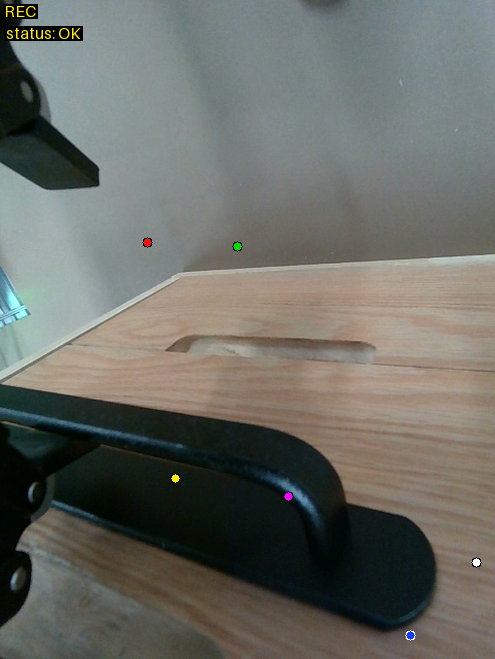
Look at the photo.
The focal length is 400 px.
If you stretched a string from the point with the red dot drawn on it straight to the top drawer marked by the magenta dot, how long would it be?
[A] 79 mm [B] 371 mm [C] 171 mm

[B]

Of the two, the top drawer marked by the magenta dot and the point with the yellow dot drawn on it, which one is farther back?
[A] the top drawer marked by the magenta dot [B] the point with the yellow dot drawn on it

[B]

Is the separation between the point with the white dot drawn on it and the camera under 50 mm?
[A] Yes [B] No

[B]

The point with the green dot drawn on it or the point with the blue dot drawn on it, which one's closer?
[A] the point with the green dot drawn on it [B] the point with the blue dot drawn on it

[B]

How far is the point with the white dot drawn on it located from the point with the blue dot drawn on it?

26 mm.

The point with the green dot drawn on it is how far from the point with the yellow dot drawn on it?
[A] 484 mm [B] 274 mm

[B]

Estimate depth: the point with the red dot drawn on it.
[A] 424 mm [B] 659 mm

[A]

